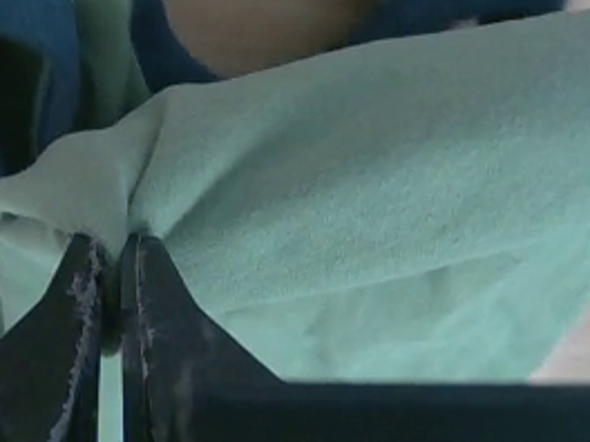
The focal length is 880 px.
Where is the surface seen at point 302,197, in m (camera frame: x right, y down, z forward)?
(0.001, -0.004, 0.161)

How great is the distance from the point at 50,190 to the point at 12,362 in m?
0.065

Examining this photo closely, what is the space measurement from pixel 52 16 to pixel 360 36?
11.3 centimetres

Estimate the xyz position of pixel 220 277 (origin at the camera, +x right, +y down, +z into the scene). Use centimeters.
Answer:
(-1.4, 1.0, 16.1)

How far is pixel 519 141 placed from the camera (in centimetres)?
17.6

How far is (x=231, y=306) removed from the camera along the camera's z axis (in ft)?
0.554

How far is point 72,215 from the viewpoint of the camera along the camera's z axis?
14.0 cm

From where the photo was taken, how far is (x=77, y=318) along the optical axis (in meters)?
0.097

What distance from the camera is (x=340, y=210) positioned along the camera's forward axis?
16.5 cm

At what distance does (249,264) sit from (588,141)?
72 mm

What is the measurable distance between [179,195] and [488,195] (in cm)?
6.3

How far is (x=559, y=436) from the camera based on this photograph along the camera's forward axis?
0.036m

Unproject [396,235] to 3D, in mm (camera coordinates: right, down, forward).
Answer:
(19, 2, 174)

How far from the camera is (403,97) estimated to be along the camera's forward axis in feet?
0.563

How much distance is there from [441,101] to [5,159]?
89mm

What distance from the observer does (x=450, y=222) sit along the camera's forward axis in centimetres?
17.8

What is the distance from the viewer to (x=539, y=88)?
0.591 ft

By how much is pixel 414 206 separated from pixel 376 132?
1.6 cm
